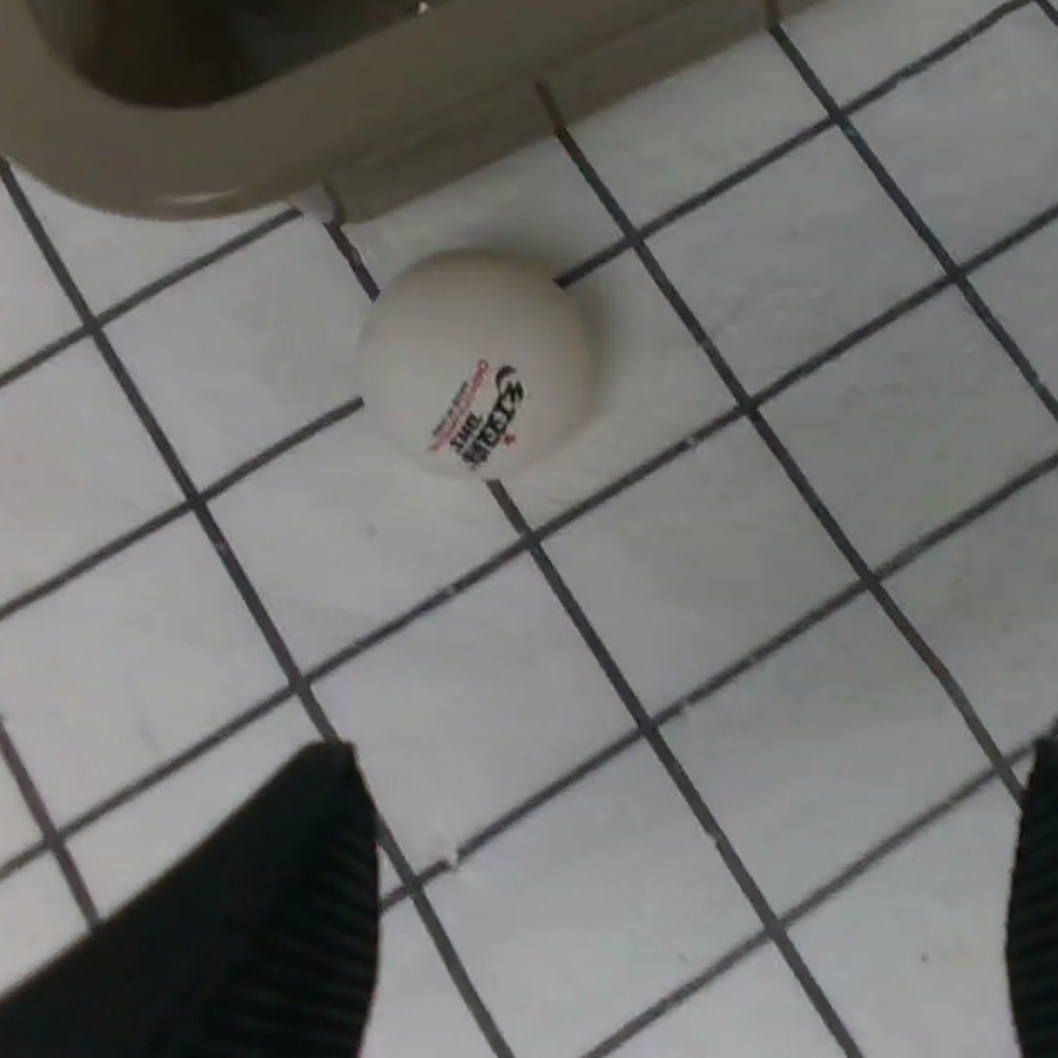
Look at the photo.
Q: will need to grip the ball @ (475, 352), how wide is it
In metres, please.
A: 0.039 metres
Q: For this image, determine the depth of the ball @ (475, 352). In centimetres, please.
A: 25.3 centimetres
